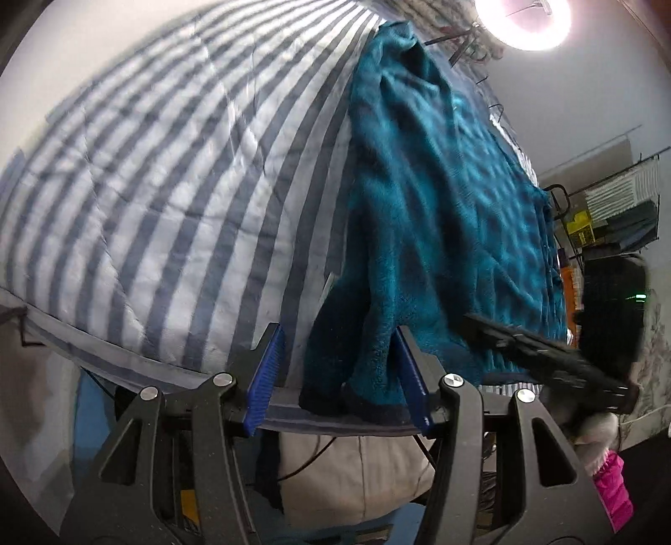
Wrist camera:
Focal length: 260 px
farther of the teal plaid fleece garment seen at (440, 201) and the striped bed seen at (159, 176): The teal plaid fleece garment.
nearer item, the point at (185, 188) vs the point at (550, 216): The point at (185, 188).
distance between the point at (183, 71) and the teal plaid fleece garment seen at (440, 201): 23 centimetres.
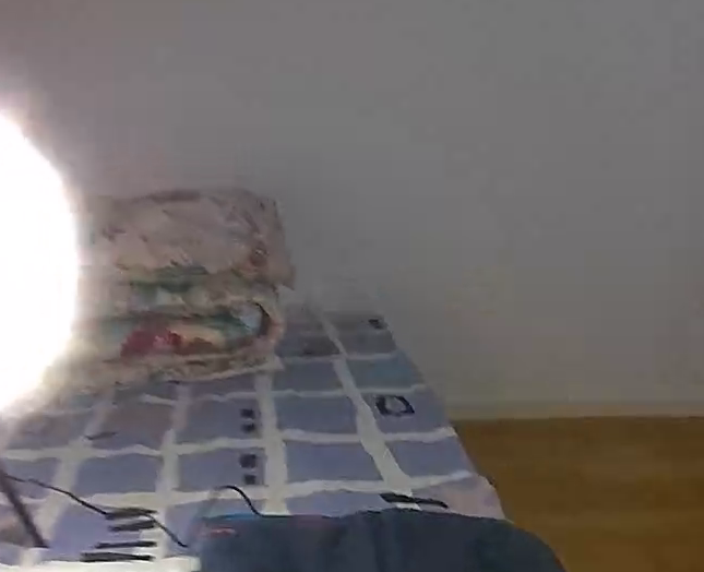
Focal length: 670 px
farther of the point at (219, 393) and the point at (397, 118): The point at (397, 118).
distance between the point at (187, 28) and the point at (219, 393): 103 centimetres.
